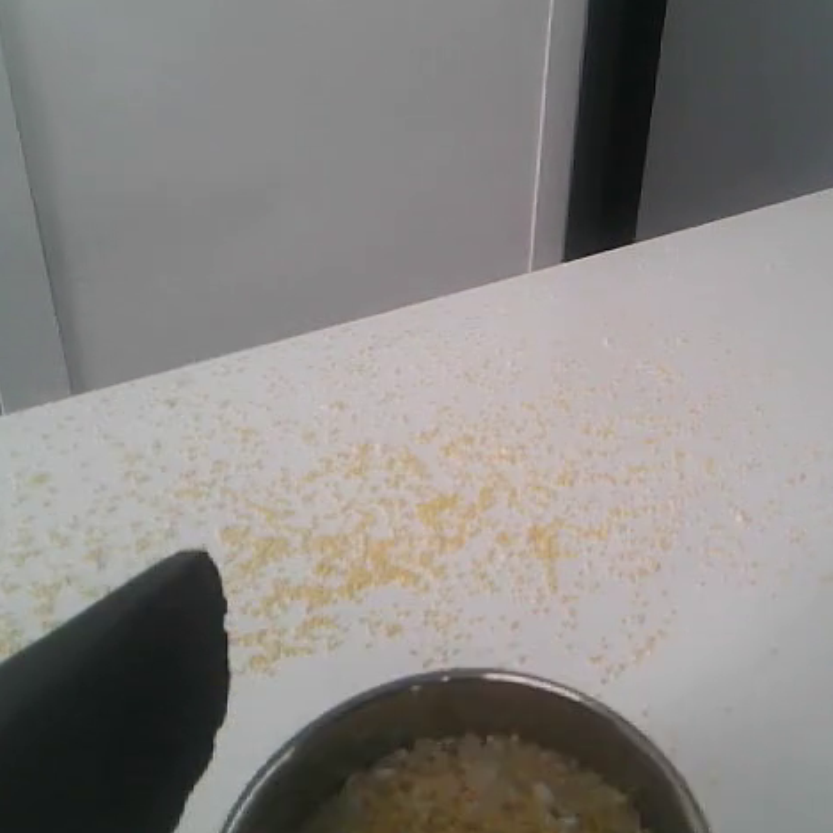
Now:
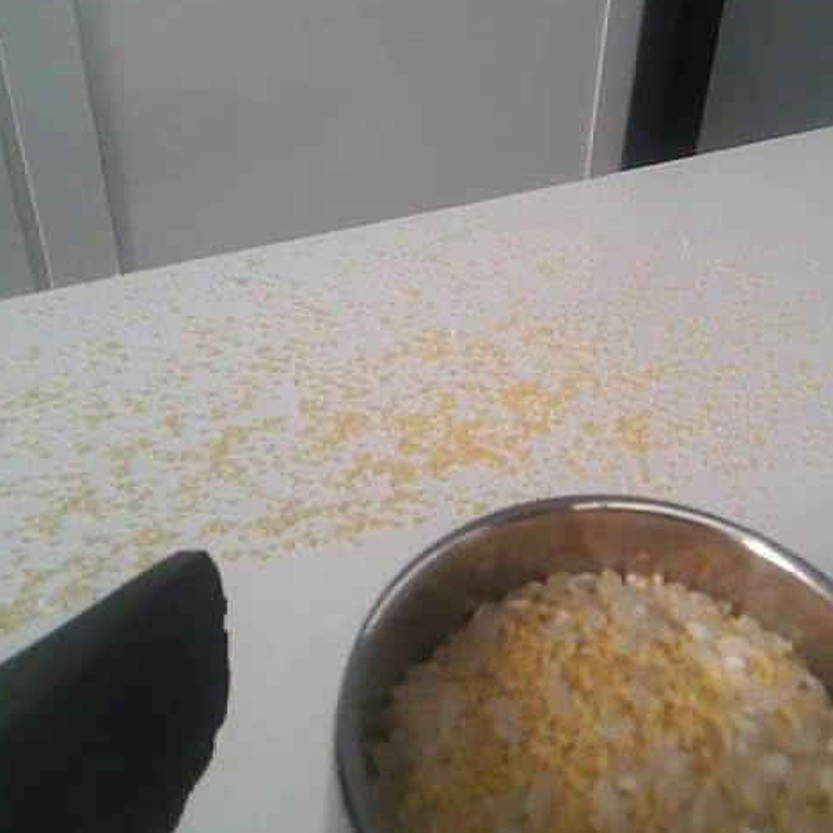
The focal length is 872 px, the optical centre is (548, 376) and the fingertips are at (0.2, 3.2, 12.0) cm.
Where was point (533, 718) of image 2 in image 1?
out of view
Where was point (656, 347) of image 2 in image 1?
[572, 451]
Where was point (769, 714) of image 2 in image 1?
out of view
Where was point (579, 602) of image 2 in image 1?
[440, 768]
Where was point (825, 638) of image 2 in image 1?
[651, 793]
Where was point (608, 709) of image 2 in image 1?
out of view
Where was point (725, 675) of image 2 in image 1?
out of view
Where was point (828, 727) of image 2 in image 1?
out of view
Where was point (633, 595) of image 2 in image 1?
[488, 759]
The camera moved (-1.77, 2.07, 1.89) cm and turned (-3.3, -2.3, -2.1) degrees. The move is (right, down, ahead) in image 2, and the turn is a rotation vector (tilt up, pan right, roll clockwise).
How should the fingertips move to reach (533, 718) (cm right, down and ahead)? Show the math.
Same point in image 1: out of view, so can't triangulate
Depth by eye ≈ 10.4 cm
Right of the camera = (x - centre x) · depth / focal length = (533 - 548) · 10.4 / 872 = -0.2 cm
Down from the camera = (y - centre y) · depth / focal length = (718 - 376) · 10.4 / 872 = 4.1 cm
Offset = (right, down, depth) - fingertips = (-0.2, 4.1, 10.4) - (0.2, 3.2, 12.0) = (-0.4, 0.9, -1.6) cm
Between the fingers? yes
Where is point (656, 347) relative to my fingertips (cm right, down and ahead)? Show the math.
Same point in image 1: (572, 451)
Lens distortion: small
With the camera's turn undone = (572, 451) rotated by (3.3, 2.3, 2.1) degrees = (605, 402)
Shift in y = 402 - 347 = 55 px
Pixels from centre = 402 - 376 = 26 px
Depth = (focal length · move down - pixels from centre · move ahead) / shift = (872 · 2.07 - 26 · 1.89) / 55 = (1805.04 - 49.14) / 55 = 1755.9 / 55 = 31.9 cm
Right of the camera = (x - centre x) · depth / focal length = (656 - 548) · 31.9 / 872 = 4.0 cm
Down from the camera = (y - centre y) · depth / focal length = (347 - 376) · 31.9 / 872 = -1.1 cm
Offset = (right, down, depth) - fingertips = (4.0, -1.1, 31.9) - (0.2, 3.2, 12.0) = (3.8, -4.3, 19.9) cm
Between the fingers? no
